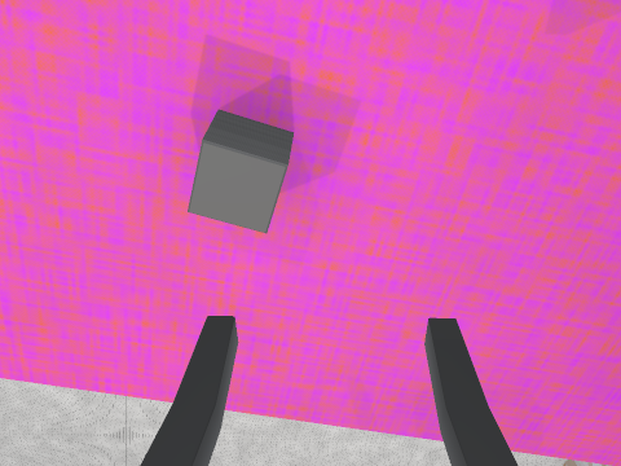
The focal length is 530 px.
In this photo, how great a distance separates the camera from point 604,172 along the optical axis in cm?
21.3

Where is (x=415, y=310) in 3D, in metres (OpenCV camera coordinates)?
(0.052, 0.038, 0.258)

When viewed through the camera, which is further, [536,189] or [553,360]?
[553,360]

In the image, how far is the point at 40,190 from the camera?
0.230m

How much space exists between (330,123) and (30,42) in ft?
0.369

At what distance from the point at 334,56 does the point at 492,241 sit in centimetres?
10.8

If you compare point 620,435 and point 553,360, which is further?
point 620,435

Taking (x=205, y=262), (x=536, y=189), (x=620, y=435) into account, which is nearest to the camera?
(x=536, y=189)

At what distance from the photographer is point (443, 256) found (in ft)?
0.786

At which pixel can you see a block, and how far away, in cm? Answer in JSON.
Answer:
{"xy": [239, 171], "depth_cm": 18.6}

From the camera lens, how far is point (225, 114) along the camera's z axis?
0.203 metres

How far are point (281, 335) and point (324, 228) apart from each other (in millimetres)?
69

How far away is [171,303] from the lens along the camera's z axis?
0.262 metres

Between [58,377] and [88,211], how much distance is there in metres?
0.114

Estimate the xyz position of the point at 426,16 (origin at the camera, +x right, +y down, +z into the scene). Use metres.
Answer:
(0.041, -0.076, 0.183)

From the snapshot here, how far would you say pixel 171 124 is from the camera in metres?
0.210

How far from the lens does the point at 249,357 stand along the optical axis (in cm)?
28.1

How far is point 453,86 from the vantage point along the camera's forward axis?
0.196 metres
